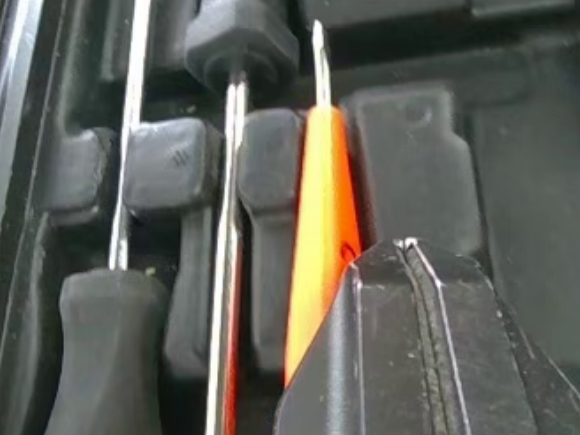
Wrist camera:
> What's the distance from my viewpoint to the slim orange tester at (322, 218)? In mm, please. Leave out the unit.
121
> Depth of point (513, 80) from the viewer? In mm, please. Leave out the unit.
146
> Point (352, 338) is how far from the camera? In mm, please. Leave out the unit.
69
